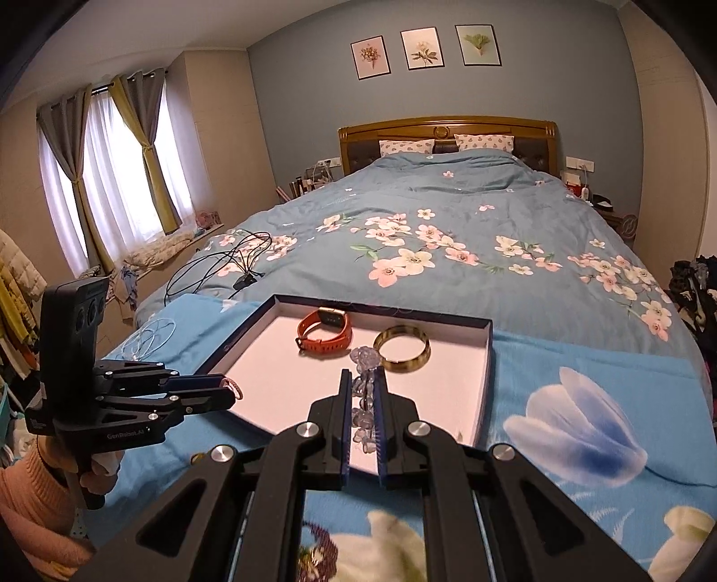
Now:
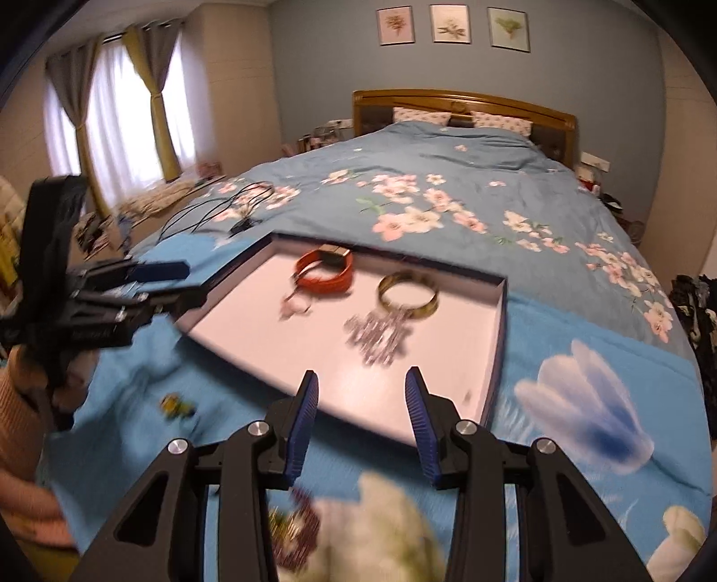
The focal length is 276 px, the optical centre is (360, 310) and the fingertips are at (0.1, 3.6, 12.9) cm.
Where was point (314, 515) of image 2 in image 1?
[330, 547]
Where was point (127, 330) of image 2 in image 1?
[160, 427]
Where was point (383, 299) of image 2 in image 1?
[379, 355]
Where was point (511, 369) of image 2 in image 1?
[499, 406]
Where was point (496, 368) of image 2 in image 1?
[485, 408]
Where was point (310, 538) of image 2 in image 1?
[330, 566]
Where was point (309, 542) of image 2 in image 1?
[329, 569]
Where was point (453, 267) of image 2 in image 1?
[442, 316]
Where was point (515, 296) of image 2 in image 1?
[502, 334]
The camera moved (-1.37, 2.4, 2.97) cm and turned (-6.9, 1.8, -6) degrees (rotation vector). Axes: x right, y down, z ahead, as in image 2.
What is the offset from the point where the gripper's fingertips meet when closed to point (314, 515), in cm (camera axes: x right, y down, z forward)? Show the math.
In image 1: (330, 547)
Lens distortion: too large to triangulate
Depth: about 13.3 cm
Right of the camera: about -2.8 cm
Down from the camera: about 12.6 cm
Offset = (right, down, depth) - fingertips = (-2.8, 12.6, 13.3) - (0.1, 3.6, 12.9) = (-2.9, 9.0, 0.4) cm
If I closed now, would that point be between the fingertips? no
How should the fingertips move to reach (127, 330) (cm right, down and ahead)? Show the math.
In image 1: (160, 427)
Lens distortion: too large to triangulate
Depth: about 11.3 cm
Right of the camera: about -13.0 cm
Down from the camera: about 1.1 cm
Offset = (right, down, depth) - fingertips = (-13.0, 1.1, 11.3) - (0.1, 3.6, 12.9) = (-13.1, -2.5, -1.6) cm
If I closed now, would that point be between the fingertips? no
